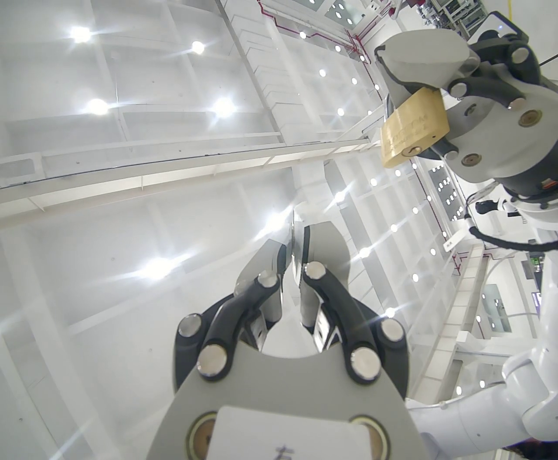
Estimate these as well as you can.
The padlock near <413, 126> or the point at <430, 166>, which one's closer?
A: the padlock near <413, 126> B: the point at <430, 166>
A: the padlock near <413, 126>

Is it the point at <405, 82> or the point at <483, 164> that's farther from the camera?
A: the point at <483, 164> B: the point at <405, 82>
A: the point at <483, 164>

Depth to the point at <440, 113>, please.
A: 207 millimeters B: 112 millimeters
B: 112 millimeters

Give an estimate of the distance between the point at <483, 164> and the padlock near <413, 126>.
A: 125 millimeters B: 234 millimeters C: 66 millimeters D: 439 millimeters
C: 66 millimeters

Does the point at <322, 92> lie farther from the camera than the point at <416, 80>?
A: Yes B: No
A: Yes

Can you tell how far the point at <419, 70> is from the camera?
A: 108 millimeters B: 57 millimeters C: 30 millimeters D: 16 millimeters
A: 108 millimeters

